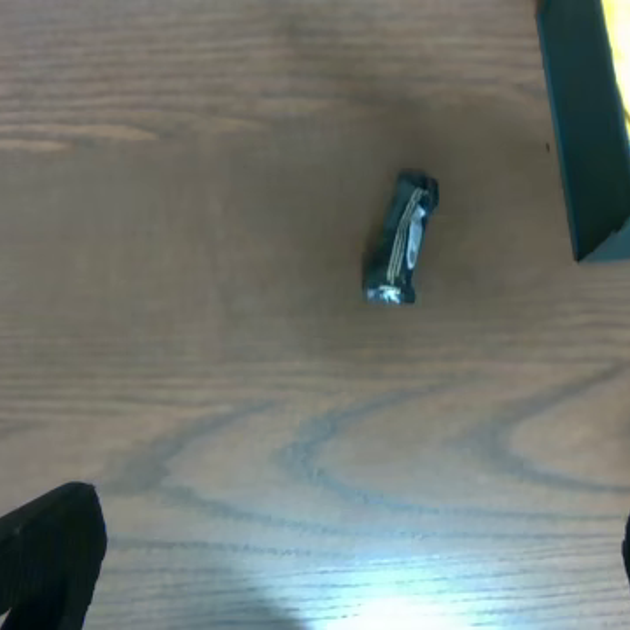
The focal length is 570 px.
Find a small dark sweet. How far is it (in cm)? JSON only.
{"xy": [387, 273], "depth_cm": 33.3}
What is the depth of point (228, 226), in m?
0.363
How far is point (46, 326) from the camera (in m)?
0.352
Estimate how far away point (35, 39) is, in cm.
39.3
